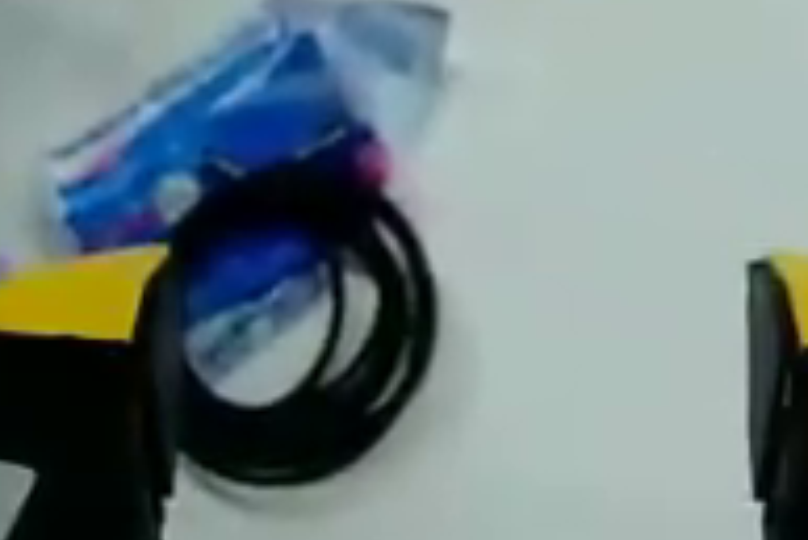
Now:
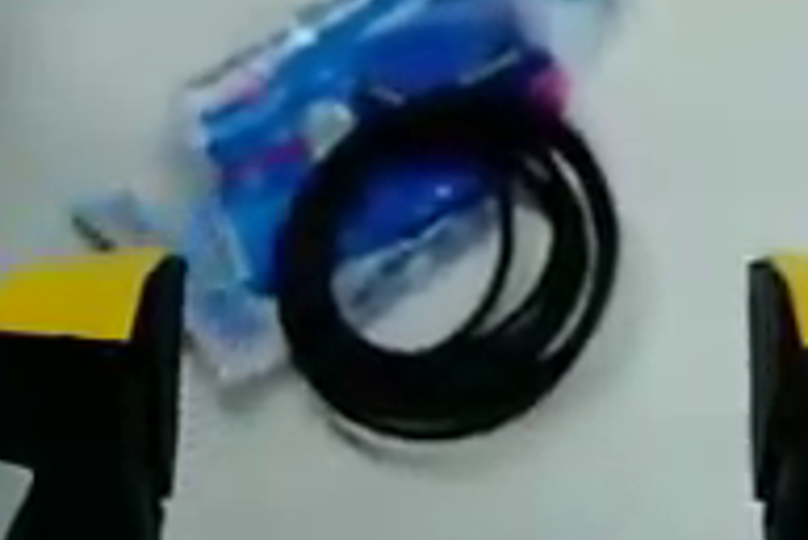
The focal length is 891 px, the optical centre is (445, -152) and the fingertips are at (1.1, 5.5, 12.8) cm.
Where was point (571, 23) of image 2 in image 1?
[396, 99]
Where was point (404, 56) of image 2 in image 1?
[244, 131]
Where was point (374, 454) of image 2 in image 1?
[228, 498]
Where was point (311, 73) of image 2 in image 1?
[161, 146]
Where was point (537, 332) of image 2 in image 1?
[367, 388]
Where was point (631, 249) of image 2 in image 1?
[448, 312]
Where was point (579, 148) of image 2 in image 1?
[400, 219]
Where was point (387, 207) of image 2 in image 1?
[231, 273]
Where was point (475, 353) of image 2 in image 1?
[315, 405]
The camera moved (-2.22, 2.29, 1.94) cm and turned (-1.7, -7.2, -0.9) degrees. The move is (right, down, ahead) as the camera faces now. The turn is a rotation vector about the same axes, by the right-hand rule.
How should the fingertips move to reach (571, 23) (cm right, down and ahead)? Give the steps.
In image 1: (396, 99)
Lens distortion: small
Without the rotation = (396, 99) rotated by (1.7, 7.2, 0.9) degrees = (504, 71)
Parallax in x = 504 - 571 = -67 px
Pixels from centre = 504 - 445 = 59 px
Depth = (focal length * move right - pixels from centre * move ahead) / parallax = (891 * (-2.22) - 59 * 1.94) / (-67) = (-1978.02 - 114.46) / (-67) = -2092.48 / (-67) = 31.2 cm
Right of the camera = (x - centre x) * depth / focal length = (571 - 445) * 31.2 / 891 = 4.4 cm
Down from the camera = (y - centre y) * depth / focal length = (23 - (-152)) * 31.2 / 891 = 6.1 cm
From the fingertips = (right, down, depth) - fingertips = (4.4, 6.1, 31.2) - (1.1, 5.5, 12.8) = (3.3, 0.6, 18.4) cm
Between the fingers? no
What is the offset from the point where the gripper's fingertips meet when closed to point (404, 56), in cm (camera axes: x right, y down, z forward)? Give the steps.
In image 1: (244, 131)
Lens distortion: too large to triangulate
Depth: about 30.8 cm
Right of the camera = (x - centre x) * depth / focal length = (404 - 445) * 30.8 / 891 = -1.4 cm
Down from the camera = (y - centre y) * depth / focal length = (56 - (-152)) * 30.8 / 891 = 7.2 cm
From the fingertips = (right, down, depth) - fingertips = (-1.4, 7.2, 30.8) - (1.1, 5.5, 12.8) = (-2.5, 1.7, 18.0) cm
Between the fingers? no
